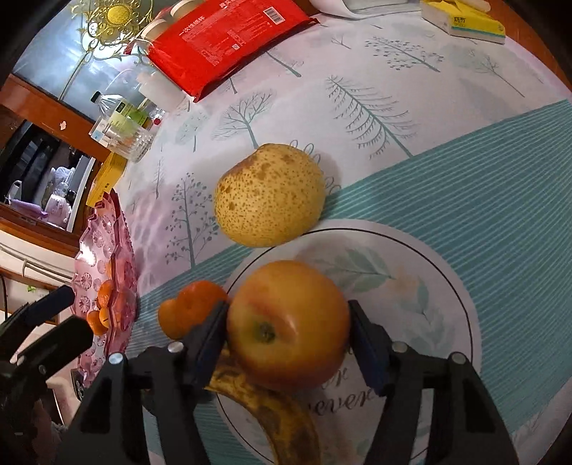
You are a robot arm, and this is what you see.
Q1. How far does the camera sit from the spotted banana? (Unit: m) Tell me briefly.
A1. Approximately 0.098 metres.

Q2. I want the one farther from the camera, the white plate or the red-yellow apple. Answer in a sentence.
A2. That would be the white plate.

Q3. Before I pick it up, is the speckled yellow pear wider than 0.04 metres? Answer yes or no.
A3. yes

